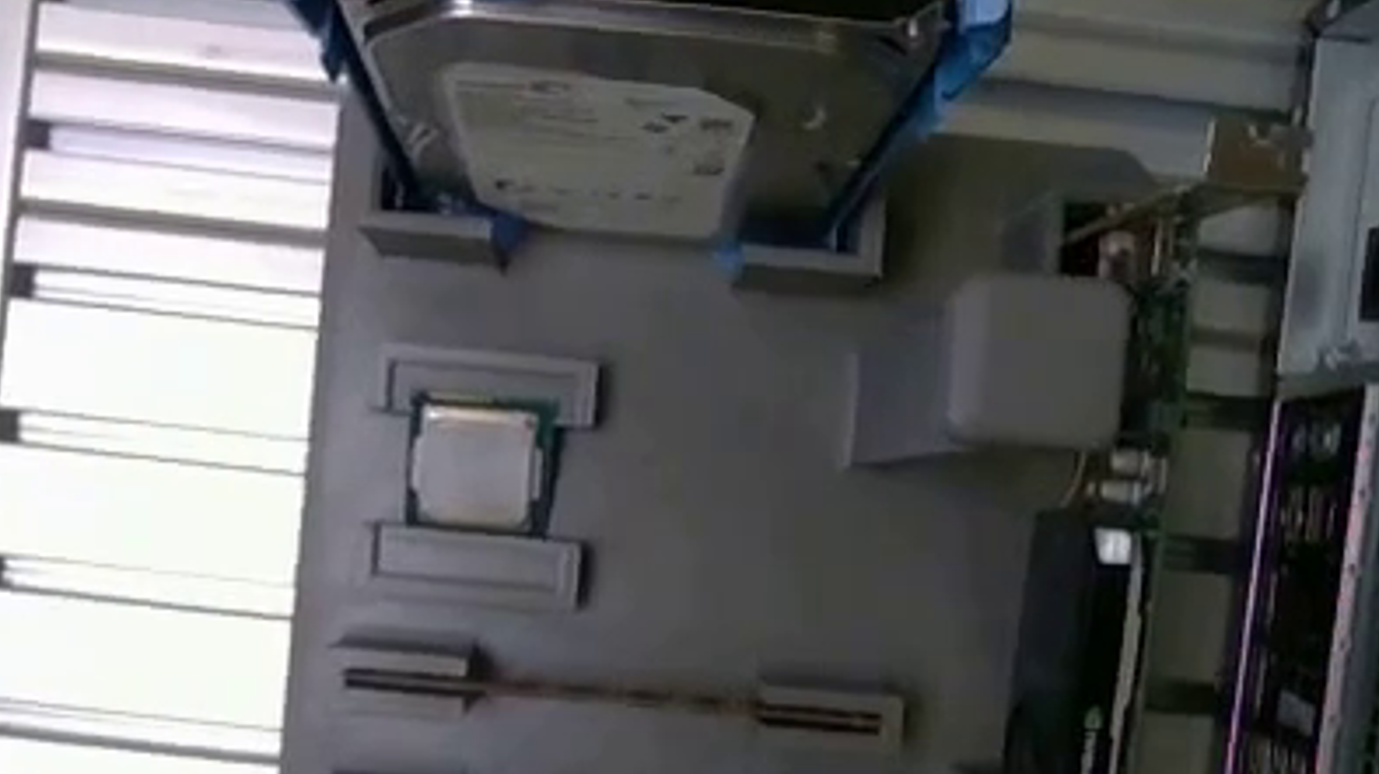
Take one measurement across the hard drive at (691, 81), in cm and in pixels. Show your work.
Actual size ≈ 11.0 cm
Opposite edges: (321, 37), (939, 112)
Size in pixels = √((939 − 321)² + (112 − 37)²) = 623 px
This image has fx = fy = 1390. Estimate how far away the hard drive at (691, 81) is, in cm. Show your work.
Distance from the camera = focal length × actual size ÷ size in pixels = 1390 × 11.0 ÷ 623 = 24.5 cm
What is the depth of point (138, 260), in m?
0.371
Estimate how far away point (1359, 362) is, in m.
0.326
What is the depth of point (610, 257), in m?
0.364
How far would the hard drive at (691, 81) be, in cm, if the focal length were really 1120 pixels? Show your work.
Distance from the camera = focal length × actual size ÷ size in pixels = 1120 × 11.0 ÷ 623 = 19.8 cm
